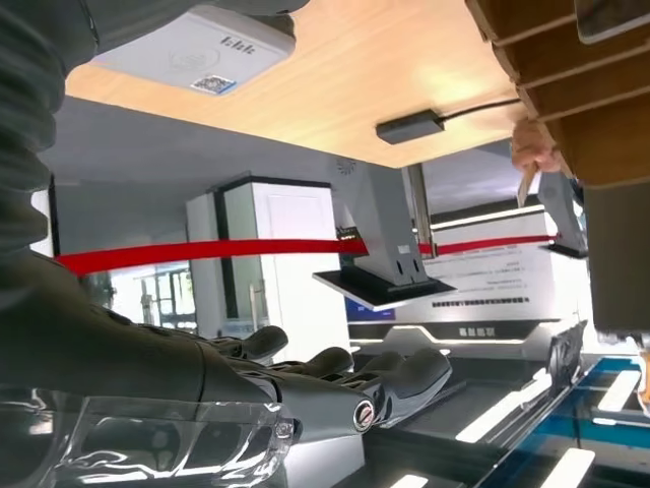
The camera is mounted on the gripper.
- How far does the camera sit from point (590, 126)?
[A] 17.3 inches
[B] 8.6 inches
- B
- Please give distance of point (554, 47) from point (557, 102).
[A] 1.0 inches
[B] 2.1 inches
- A
- depth of point (643, 156) relative to point (637, 57), how much more
[A] 1.0 inches
[B] 0.4 inches
[C] 0.6 inches
[D] 1.5 inches
- D
